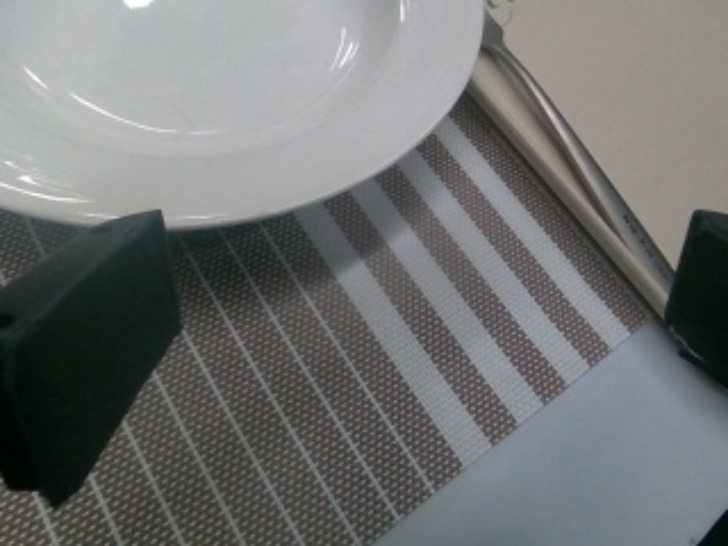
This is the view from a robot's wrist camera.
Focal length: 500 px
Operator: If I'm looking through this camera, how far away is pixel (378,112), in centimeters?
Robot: 16.1
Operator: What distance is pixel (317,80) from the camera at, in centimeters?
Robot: 19.3
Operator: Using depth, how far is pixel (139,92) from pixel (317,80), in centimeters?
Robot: 6.5
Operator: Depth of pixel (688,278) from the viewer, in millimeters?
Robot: 80
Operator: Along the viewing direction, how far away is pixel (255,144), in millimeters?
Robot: 179
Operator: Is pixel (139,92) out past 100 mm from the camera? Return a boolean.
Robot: True
